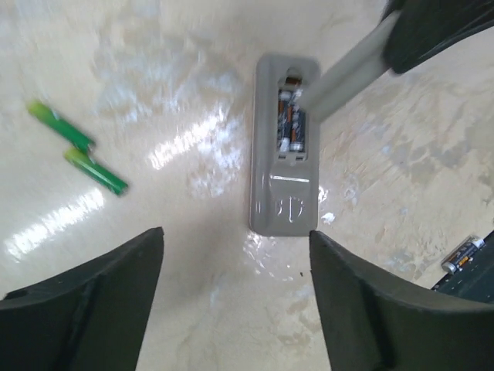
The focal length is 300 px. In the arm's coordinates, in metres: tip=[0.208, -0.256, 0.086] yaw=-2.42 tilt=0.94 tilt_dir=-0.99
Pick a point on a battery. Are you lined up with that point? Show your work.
Battery: pixel (285, 108)
Spot straight below the gripper: (220, 229)
Error right in the picture ≈ 0.043 m
Error up in the picture ≈ 0.085 m
Picture right, in the arm's axes = (cos(yaw), sin(yaw)) = (cos(-2.42), sin(-2.42)) = (-0.751, -0.661)
Picture up, in the arm's axes = (-sin(yaw), cos(yaw)) = (0.661, -0.751)
Move = error right × picture right + error up × picture up = 0.043 × (-0.751, -0.661) + 0.085 × (0.661, -0.751) = (0.024, -0.092) m
Goal = tip + move = (0.208, -0.256) + (0.024, -0.092) = (0.232, -0.348) m
Distance to move = √(0.024² + (-0.092)²) = 0.095 m
Lined up (within 0.02 m)? 0.095 ≥ 0.02, so no
